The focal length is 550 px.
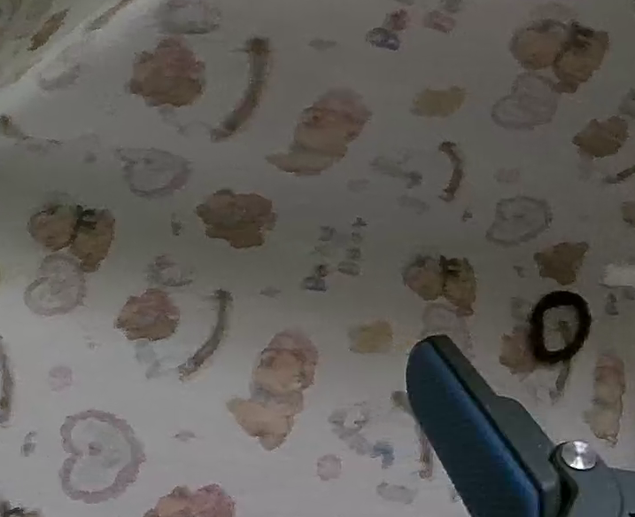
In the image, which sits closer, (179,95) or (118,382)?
(179,95)

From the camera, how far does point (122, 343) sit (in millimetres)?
205

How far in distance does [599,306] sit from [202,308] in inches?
8.06

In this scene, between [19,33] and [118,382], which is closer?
[118,382]

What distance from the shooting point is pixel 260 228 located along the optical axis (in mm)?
239

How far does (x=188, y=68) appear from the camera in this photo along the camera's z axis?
162 millimetres

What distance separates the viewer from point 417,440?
0.706 ft

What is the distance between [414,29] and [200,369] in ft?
0.477

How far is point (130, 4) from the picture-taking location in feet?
0.504

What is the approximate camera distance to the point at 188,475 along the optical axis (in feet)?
0.619

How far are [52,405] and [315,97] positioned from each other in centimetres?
15.0

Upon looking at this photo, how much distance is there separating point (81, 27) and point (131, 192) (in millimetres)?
78

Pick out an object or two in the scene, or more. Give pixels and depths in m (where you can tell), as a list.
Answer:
- sheet (313, 30): 0.155 m
- black hair tie (560, 325)

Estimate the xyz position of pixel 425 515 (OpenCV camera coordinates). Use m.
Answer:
(0.049, 0.103, 0.201)

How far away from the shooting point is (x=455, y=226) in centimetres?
24.6

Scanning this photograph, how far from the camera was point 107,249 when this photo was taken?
22.0 cm

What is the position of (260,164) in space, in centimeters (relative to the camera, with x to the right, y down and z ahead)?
(-2.1, -3.5, 20.1)

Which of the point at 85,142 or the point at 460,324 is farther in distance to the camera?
the point at 460,324
